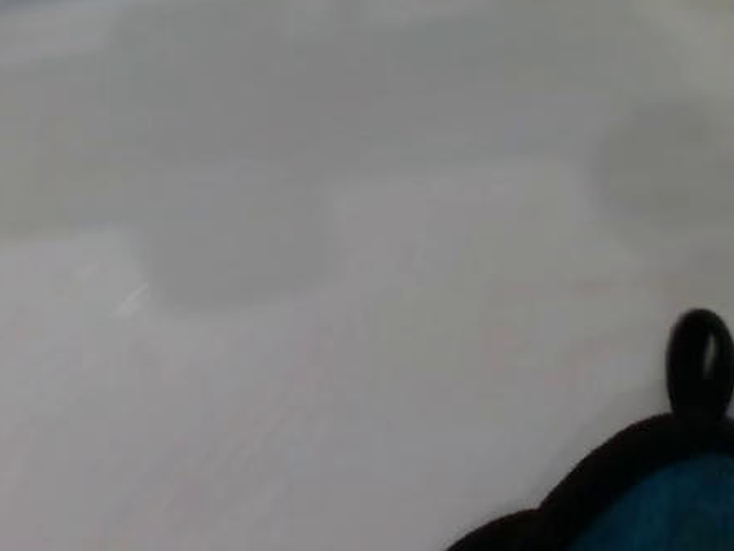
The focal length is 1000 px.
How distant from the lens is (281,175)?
256 mm

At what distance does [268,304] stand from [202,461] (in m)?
0.040

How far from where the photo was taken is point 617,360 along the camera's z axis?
21.6cm

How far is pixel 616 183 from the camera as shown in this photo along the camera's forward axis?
23.9 centimetres

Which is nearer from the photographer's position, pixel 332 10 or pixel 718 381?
pixel 718 381

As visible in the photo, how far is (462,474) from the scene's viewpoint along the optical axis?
210 mm

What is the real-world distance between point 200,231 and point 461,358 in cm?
7.5

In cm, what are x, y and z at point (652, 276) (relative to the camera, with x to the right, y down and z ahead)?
(6.5, 0.0, 22.5)

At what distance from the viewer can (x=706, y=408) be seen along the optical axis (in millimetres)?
200

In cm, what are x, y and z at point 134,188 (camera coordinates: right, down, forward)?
(-6.0, -2.2, 26.3)

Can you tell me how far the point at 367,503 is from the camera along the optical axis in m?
0.211

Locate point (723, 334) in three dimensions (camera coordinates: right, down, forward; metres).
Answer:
(0.075, 0.012, 0.209)

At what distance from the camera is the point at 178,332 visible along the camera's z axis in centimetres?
23.9

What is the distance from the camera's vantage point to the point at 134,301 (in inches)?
9.66

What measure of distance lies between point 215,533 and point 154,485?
0.061 ft

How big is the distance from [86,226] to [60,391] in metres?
0.045

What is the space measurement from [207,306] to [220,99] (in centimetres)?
6.3

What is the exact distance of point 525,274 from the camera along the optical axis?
23.1 cm

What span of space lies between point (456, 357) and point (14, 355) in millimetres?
107
